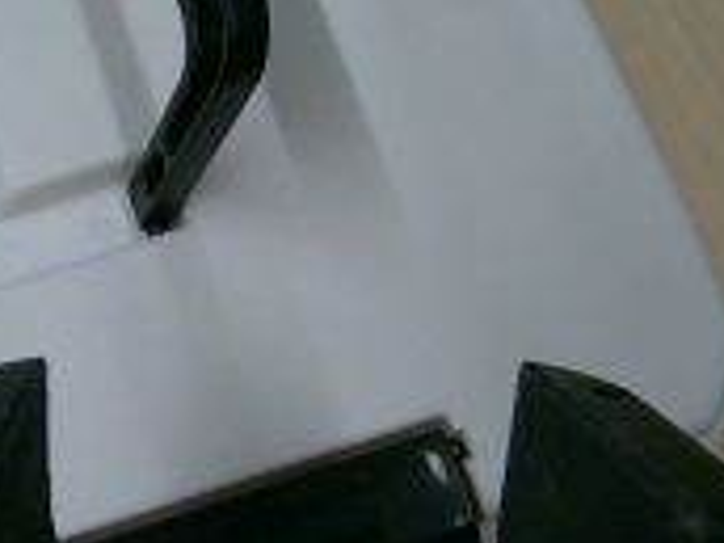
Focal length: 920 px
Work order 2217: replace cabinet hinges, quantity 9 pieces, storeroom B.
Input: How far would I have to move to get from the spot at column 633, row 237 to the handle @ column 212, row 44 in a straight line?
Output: 8.0 cm
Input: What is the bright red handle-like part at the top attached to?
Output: It's black, not red, and meets a white surface.
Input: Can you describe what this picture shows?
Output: A blurry close-up shows a white surface with a black handle-like part, a glossy dark object at the bottom, two dark gripper fingers, and a light wood-coloured surface in the top right corner.
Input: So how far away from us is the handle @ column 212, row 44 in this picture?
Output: 12.7 cm
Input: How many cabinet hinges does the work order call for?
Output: 9 pieces
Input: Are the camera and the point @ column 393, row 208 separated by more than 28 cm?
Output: no
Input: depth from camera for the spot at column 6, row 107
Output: 16.1 cm
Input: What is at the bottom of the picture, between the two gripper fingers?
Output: It is a glossy, dark object with a straight upper edge.
